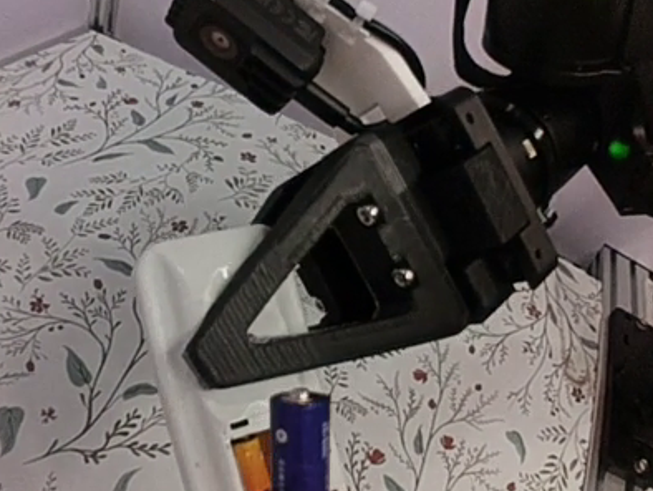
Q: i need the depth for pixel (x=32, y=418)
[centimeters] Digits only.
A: 29.9
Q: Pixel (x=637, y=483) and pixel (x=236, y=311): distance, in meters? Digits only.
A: 0.398
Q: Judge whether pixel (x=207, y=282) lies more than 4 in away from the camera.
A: yes
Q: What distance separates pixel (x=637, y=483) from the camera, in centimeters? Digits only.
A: 38.1
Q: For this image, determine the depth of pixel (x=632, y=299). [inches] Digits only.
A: 22.2
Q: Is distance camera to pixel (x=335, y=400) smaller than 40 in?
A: yes
